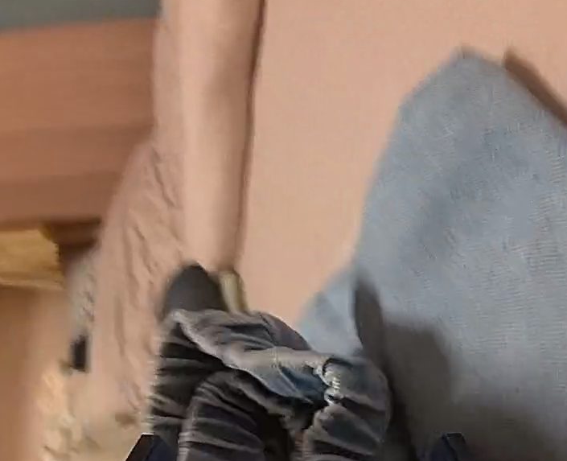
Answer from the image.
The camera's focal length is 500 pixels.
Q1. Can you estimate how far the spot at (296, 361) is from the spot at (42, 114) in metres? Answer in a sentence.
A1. The segment joining the spot at (42, 114) and the spot at (296, 361) has a length of 1.49 m.

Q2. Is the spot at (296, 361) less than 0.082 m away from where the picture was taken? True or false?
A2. false

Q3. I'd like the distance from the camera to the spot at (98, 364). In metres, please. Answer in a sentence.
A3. The camera's distance to the spot at (98, 364) comes out to 1.09 m.

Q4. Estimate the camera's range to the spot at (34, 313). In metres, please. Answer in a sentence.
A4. The spot at (34, 313) appears at a camera distance of 1.68 m.

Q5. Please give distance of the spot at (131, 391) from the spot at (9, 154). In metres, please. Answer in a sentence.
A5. The distance from the spot at (131, 391) to the spot at (9, 154) is 0.90 m.

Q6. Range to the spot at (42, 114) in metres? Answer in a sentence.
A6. The spot at (42, 114) has a depth from the camera of 1.35 m.

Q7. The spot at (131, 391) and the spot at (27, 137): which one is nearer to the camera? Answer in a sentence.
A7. Depth-wise, of the spot at (131, 391) and the spot at (27, 137), the nearer is the spot at (131, 391).

